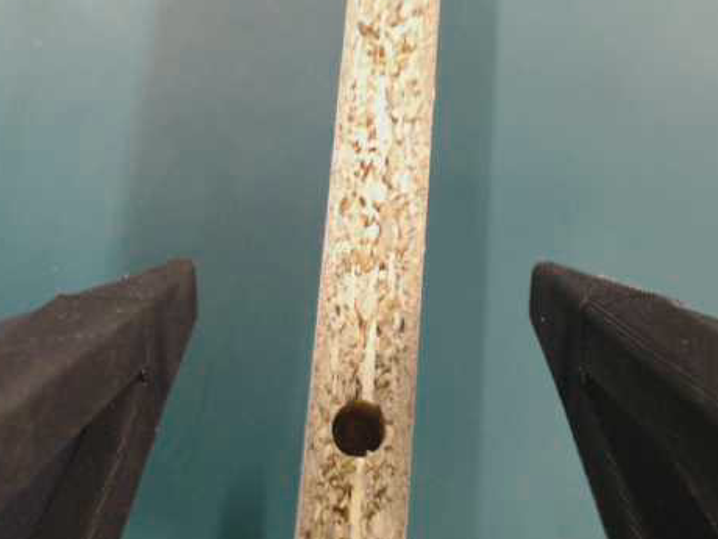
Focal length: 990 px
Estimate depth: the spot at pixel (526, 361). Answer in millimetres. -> 194 millimetres
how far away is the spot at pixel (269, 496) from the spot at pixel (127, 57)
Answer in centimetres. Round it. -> 10 centimetres
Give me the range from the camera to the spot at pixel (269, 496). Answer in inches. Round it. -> 7 inches
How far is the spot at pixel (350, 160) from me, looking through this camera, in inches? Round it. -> 6 inches
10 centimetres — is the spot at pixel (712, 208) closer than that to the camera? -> Nope
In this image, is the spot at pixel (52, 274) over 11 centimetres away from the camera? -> Yep
